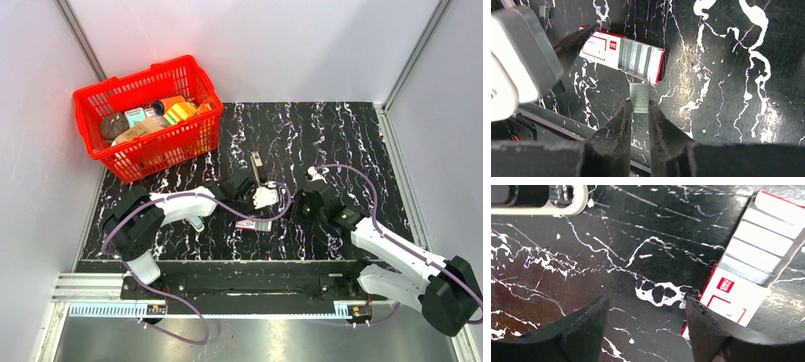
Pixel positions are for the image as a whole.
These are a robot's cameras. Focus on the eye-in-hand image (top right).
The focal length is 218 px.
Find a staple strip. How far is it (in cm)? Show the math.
Pixel: (640, 94)
Opposite edges: (640, 83), (640, 113)
Size in pixels = 113 - 83 = 30 px
Actual size ≈ 2.1 cm
Distance from the camera = focal length × actual size / size in pixels = 218 × 2.1 / 30 = 15.3 cm
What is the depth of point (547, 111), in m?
0.39
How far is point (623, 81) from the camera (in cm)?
27.4
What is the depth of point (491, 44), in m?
0.09
